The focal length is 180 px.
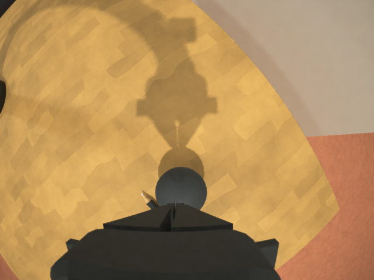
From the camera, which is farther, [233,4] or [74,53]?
[233,4]

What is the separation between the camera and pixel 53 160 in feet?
0.791

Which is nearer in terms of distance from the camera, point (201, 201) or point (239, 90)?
point (201, 201)

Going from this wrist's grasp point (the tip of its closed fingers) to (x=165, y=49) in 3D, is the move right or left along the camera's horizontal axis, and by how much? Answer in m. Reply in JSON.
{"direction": "left", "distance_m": 0.023}

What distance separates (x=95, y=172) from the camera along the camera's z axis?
0.241 metres

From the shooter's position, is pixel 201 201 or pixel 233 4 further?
pixel 233 4

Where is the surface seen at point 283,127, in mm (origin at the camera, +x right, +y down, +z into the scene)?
(144, -19, 245)

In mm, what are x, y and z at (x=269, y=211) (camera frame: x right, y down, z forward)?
(125, 109, 242)

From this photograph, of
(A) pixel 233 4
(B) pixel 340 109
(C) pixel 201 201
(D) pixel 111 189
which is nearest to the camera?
(C) pixel 201 201

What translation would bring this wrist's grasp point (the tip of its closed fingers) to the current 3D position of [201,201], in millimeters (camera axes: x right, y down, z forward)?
(26, 7, 48)

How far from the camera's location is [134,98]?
0.800 ft

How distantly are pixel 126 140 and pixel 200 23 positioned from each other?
21.3cm

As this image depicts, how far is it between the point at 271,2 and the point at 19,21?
677mm

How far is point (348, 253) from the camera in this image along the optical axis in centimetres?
111.5

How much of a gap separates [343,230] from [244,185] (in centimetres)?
183.8

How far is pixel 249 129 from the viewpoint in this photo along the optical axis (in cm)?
24.4

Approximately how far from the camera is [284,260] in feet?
0.787

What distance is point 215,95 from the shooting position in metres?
0.245

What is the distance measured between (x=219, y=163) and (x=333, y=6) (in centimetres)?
41.5

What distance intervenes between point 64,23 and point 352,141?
6.359 ft

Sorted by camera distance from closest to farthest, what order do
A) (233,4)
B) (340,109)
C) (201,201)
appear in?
(201,201) < (340,109) < (233,4)

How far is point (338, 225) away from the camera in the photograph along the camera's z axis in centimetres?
112.1

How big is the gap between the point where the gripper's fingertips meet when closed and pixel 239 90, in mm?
186

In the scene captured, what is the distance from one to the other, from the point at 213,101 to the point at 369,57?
14.96 inches

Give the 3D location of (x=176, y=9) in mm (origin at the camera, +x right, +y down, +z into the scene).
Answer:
(-18, -218, 247)

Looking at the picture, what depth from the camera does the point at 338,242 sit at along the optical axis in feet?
3.667
